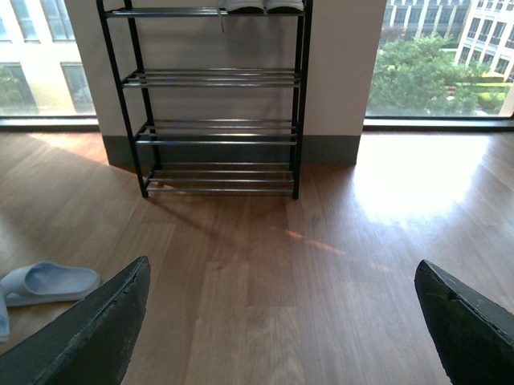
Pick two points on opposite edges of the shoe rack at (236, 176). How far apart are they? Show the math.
Physical span ~ 53.4 cm
Opposite edges: (119, 99), (305, 99)
Span in pixels = 305 - 119 = 186 px
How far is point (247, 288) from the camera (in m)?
0.72
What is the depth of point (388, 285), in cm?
72.7
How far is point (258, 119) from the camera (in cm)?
113.3
